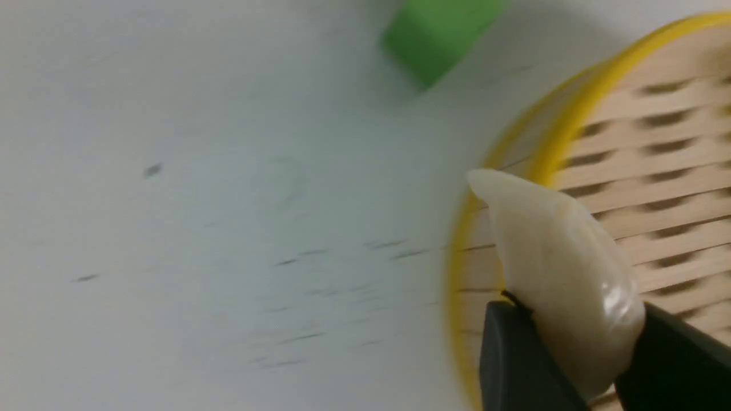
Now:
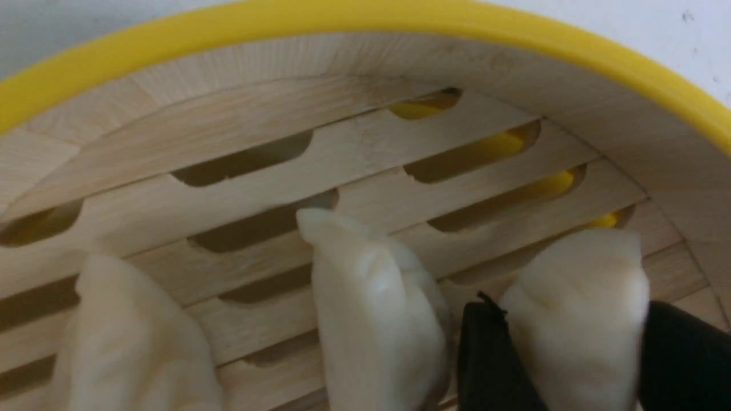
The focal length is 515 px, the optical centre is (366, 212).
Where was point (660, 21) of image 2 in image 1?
out of view
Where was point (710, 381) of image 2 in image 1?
on the gripper
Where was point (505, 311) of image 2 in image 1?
on the gripper
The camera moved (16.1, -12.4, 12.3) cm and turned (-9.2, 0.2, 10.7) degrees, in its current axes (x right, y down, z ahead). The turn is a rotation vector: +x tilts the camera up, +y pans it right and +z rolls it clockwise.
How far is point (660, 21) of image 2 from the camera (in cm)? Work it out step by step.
In image 1: out of view, so can't triangulate
Estimated depth ≈ 18.1 cm
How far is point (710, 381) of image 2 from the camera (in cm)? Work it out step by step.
In image 1: it moves with the camera, so can't triangulate
Estimated depth ≈ 9.5 cm
